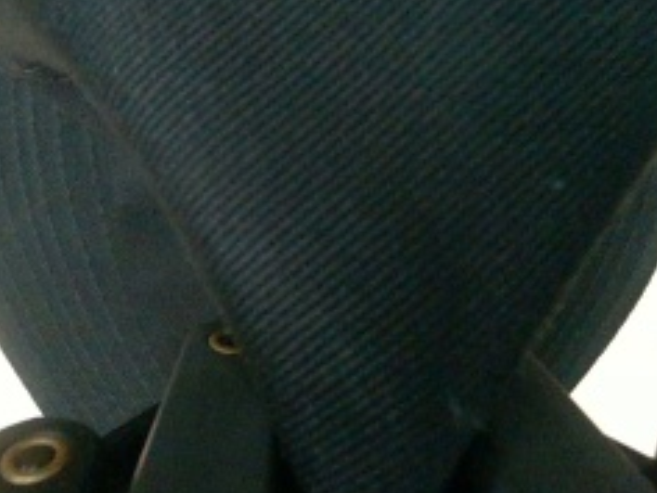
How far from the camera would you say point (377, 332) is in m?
0.07

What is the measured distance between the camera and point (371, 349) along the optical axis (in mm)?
65

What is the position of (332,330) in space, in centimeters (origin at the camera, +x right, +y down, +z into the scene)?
(0.0, 0.9, 6.6)

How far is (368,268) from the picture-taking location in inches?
2.55

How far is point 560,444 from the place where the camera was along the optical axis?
0.07m

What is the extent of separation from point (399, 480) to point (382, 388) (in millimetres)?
10

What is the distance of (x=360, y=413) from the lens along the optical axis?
0.217ft

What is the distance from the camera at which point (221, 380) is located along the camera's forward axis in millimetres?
75

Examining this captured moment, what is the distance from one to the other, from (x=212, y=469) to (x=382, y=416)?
19 millimetres

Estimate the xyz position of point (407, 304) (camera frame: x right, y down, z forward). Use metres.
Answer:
(0.008, 0.006, 0.065)

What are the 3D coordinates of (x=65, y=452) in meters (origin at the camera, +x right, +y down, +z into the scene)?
(-0.027, 0.021, 0.060)

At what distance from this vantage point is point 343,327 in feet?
0.21

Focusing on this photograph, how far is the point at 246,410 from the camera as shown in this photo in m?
0.07

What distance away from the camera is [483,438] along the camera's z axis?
0.07 meters
